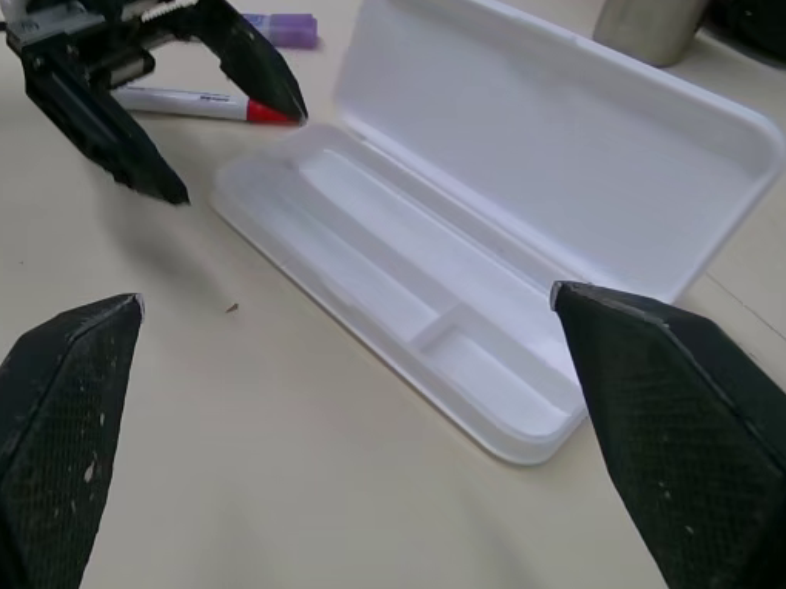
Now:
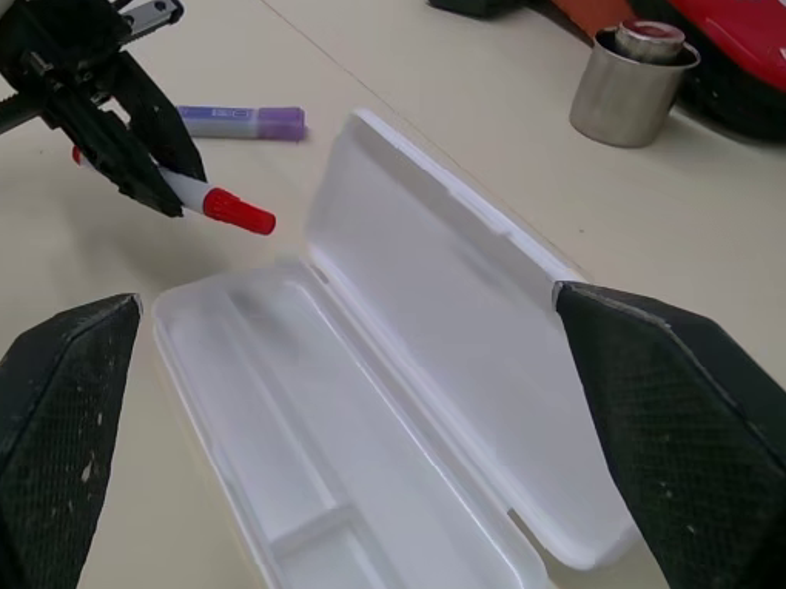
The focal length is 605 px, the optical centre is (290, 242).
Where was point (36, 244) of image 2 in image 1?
[43, 137]
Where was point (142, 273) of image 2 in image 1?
hidden
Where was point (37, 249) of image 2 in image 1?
[44, 141]
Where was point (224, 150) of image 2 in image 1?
hidden
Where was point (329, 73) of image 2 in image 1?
out of view
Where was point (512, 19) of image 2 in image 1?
out of view
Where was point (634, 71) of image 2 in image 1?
out of view
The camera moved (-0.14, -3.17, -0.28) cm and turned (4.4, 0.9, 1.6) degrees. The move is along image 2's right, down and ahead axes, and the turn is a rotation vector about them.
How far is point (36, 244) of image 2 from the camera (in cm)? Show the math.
Match in image 1: (43, 137)
Lens distortion: small
With the camera's turn undone = (43, 137) rotated by (-4.4, -0.9, -1.6) degrees = (32, 191)
Disparity in y = 191 - 244 = -53 px
Pixels from centre = 191 - 242 = -51 px
Depth = (focal length * move down - pixels from centre * move ahead) / disparity = (605 * (-3.17) - (-51) * (-0.28)) / (-53) = (-1917.85 - 14.28) / (-53) = -1932.13 / (-53) = 36.5 cm
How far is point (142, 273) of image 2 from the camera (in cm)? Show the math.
Match in image 1: hidden, so can't triangulate
Estimated depth: about 34.5 cm
